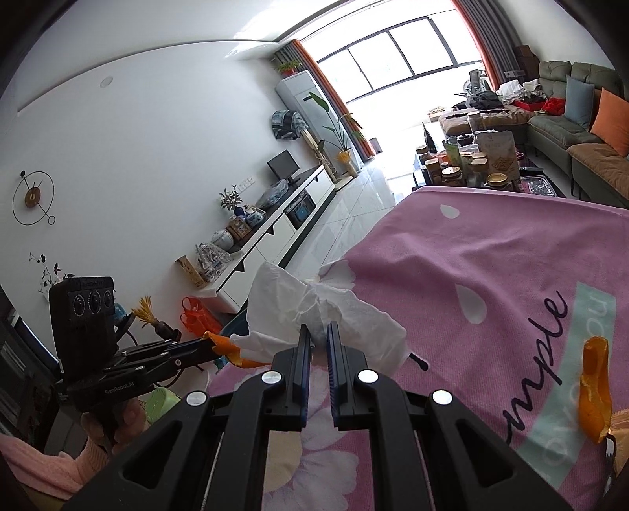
**Which is farther out, pixel (157, 227) or the crumpled white tissue near (342, 311)? Reply in plain English.**
Pixel (157, 227) is more distant.

**Measure how far pixel (157, 255) and the crumpled white tissue near (342, 311) are from each other. Reply in plain English.**
Close to 1.9 metres.

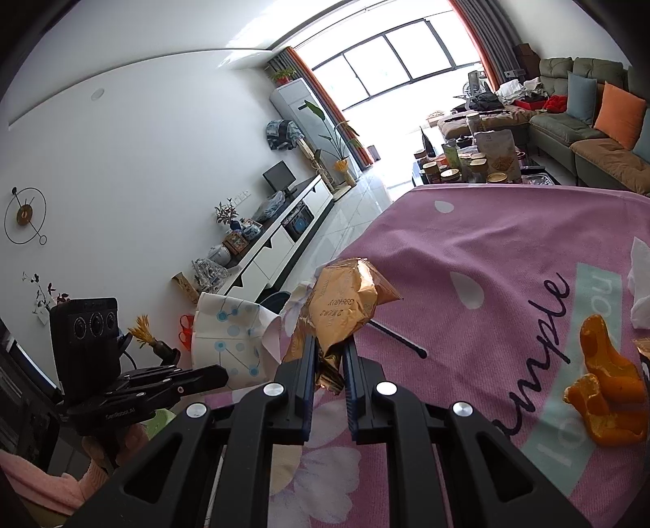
**Which is farther out, the crumpled gold snack wrapper near (345, 309) or pixel (472, 110)? Reply in plain English.**
Pixel (472, 110) is more distant.

**Measure how far pixel (417, 309) and the crumpled gold snack wrapper near (345, 309) are from each other. Reply in plain English.**
Close to 0.1 metres.

